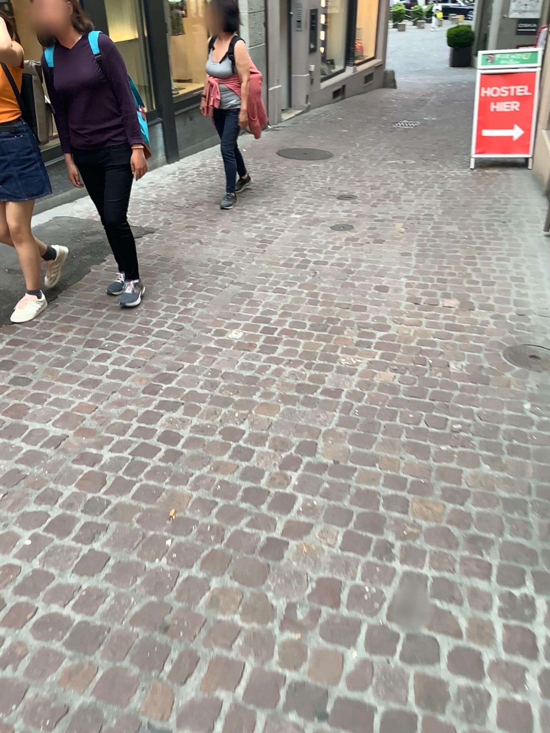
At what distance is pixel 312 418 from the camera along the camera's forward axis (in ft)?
8.47

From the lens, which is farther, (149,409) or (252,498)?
(149,409)

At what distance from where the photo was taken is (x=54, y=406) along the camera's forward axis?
8.79 feet

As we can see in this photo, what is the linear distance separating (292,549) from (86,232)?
3.52 metres

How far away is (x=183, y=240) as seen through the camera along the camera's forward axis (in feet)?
15.1

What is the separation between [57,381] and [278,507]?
4.43 feet

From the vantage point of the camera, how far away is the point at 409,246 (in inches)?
177

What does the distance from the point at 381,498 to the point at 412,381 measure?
0.84 metres

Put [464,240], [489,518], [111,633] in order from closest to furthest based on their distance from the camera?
1. [111,633]
2. [489,518]
3. [464,240]

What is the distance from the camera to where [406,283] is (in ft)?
12.8

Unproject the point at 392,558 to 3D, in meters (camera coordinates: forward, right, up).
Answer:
(1.89, 0.37, -0.62)

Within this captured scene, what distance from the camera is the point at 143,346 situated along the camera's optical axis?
3182 millimetres

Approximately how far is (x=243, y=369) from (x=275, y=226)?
2287 mm

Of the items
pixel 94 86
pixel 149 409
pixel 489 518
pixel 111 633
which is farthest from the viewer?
pixel 94 86

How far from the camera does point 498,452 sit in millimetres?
2336

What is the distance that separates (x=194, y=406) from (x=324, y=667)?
4.41 ft

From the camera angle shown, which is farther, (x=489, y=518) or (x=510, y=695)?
(x=489, y=518)

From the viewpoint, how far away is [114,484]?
7.29ft

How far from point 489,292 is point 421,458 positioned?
5.93 ft

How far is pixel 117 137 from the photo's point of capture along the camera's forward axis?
3.25 metres

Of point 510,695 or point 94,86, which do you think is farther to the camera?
point 94,86

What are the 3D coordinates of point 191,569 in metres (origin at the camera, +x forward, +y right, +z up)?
(1.86, -0.25, -0.64)

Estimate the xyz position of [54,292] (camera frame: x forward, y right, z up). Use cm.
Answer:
(378, -136, 41)
